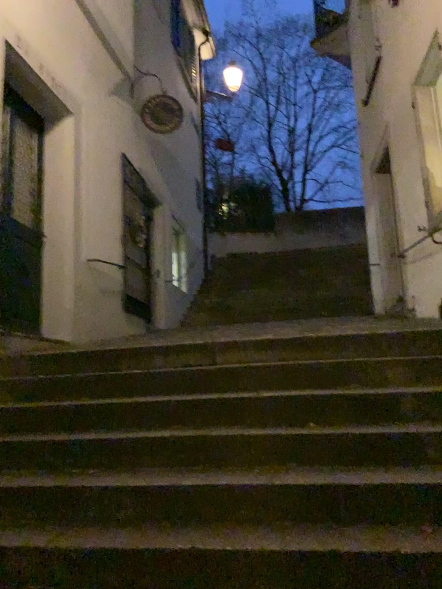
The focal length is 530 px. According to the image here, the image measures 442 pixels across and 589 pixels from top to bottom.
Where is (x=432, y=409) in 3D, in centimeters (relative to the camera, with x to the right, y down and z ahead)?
(105, 57, 263)

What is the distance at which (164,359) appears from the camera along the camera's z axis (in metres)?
3.41

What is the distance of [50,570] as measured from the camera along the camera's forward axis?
6.57 feet

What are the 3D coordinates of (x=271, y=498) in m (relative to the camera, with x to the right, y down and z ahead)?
(0.21, 0.85, 2.20)

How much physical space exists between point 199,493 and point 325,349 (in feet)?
4.58

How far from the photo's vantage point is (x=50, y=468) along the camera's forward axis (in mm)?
2517

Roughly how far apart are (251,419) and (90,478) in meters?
0.85

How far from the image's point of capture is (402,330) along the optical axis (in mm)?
3323

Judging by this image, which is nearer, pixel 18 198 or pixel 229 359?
pixel 229 359

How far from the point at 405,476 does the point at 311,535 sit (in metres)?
0.49

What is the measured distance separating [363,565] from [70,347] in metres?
2.52

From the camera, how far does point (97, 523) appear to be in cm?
218

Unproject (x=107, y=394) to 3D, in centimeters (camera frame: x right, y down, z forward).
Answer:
(-66, 59, 310)

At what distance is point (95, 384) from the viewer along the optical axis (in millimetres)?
3219

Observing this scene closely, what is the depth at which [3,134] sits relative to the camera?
4559 mm

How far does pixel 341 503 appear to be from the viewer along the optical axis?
2.11 m

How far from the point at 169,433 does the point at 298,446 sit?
686 mm

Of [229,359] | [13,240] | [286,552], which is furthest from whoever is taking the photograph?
[13,240]

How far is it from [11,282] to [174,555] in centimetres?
342

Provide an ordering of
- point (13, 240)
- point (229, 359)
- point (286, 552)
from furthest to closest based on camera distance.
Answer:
point (13, 240) → point (229, 359) → point (286, 552)

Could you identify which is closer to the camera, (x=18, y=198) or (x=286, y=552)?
(x=286, y=552)

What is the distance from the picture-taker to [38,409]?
10.0 feet
